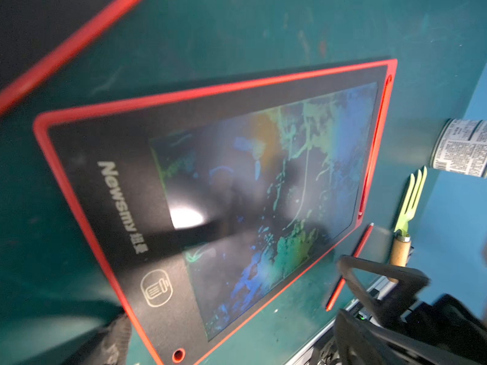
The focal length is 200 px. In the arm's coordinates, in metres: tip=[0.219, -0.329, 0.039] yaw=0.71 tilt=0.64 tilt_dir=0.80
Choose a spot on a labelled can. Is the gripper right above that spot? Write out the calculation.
Labelled can: pixel (470, 145)
Going straight down, the gripper lands at: (207, 280)
Gap right in the image: about 0.380 m
Gap up in the image: about 0.032 m
Image right, in the arm's axes = (cos(yaw), sin(yaw)) = (cos(0.71), sin(0.71)) = (0.758, 0.652)
Image up, in the arm's axes = (-sin(yaw), cos(yaw)) = (-0.652, 0.758)
Move = gap right * image right + gap up * image up = 0.380 * (0.758, 0.652) + 0.032 * (-0.652, 0.758) = (0.267, 0.272) m
New position = tip + move = (0.219, -0.329) + (0.267, 0.272) = (0.486, -0.057) m
Length of the move = sqrt(0.267^2 + 0.272^2) = 0.381 m
Lined up (within 0.02 m)? 0.381 >= 0.02, so no
